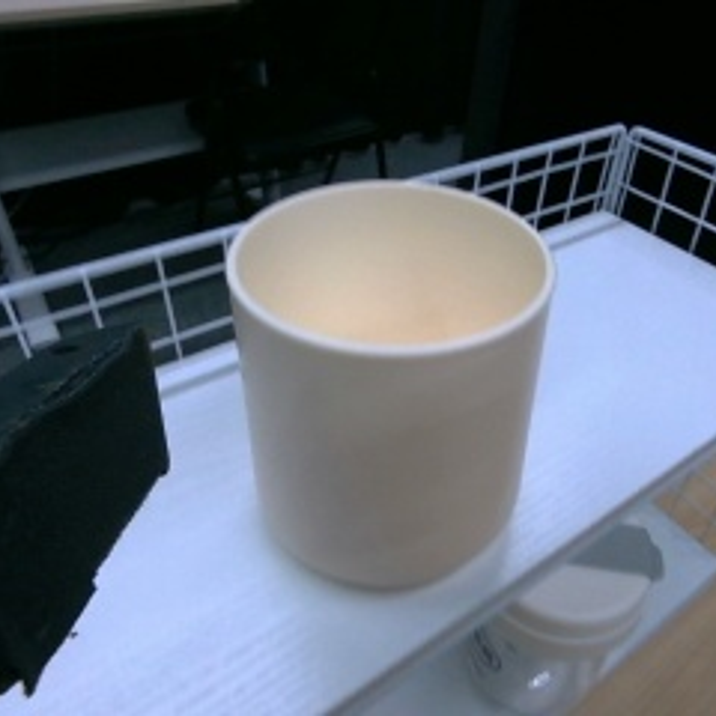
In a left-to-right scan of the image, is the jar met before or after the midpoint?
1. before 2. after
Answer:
2.
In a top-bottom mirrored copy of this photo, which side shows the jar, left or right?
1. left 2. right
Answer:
2.
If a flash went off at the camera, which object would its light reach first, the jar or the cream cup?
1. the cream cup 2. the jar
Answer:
1.
